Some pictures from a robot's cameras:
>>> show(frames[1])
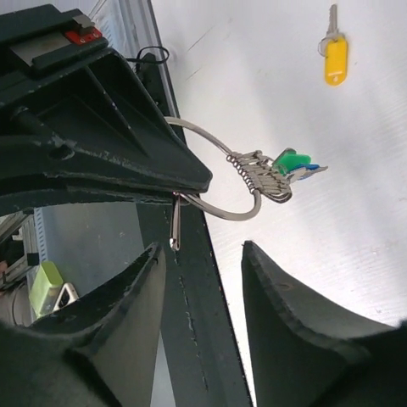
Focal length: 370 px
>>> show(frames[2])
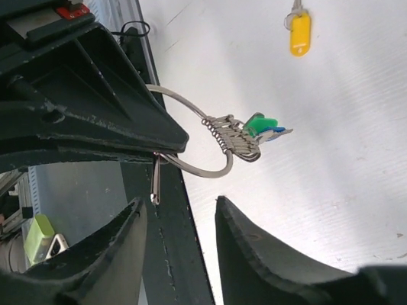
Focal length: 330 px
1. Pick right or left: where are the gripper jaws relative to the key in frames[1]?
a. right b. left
b. left
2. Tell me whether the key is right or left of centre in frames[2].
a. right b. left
a. right
